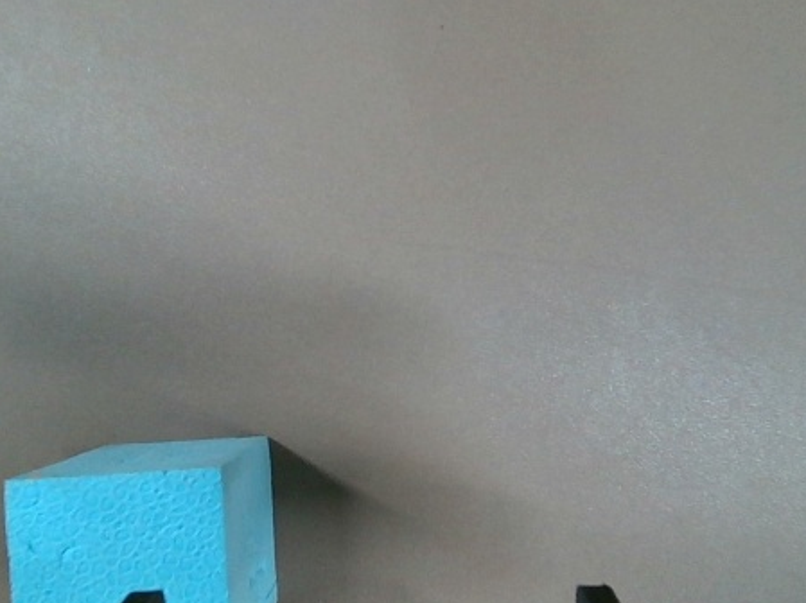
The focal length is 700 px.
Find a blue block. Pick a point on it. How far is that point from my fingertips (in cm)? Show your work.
Where the fingertips would meet: at (373, 596), depth ≈ 16.4 cm
Blue block: at (113, 521), depth ≈ 18.3 cm
Ahead = object depth - fingertip depth = 18.3 - 16.4 = 1.9 cm
Right of the fingertips ≈ -7.0 cm
Down from the fingertips ≈ -1.3 cm
Straight-line distance = √(ahead² + right² + down²) = √(1.9² + (-7.0)² + (-1.3)²) = 7.4 cm
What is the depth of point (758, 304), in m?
0.241
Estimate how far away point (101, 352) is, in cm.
24.3
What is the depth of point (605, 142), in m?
0.242
